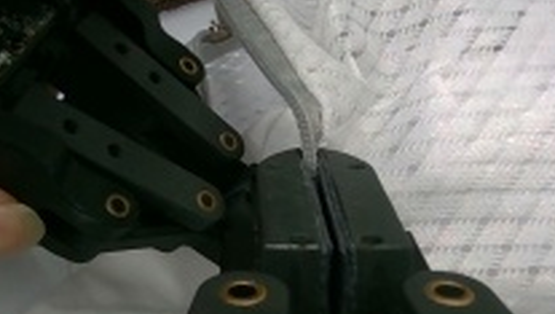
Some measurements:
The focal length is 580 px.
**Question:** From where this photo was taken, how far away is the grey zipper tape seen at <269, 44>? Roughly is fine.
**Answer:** It's roughly 17 centimeters from the lens.

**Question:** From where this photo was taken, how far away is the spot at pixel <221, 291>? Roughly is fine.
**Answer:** It's roughly 9 centimeters from the lens.

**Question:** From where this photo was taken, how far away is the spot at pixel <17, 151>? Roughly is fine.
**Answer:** It's roughly 8 centimeters from the lens.

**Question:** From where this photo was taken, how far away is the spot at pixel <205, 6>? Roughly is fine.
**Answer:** It's roughly 29 centimeters from the lens.

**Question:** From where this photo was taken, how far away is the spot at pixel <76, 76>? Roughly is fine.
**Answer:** It's roughly 12 centimeters from the lens.

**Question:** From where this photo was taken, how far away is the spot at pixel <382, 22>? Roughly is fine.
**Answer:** It's roughly 18 centimeters from the lens.

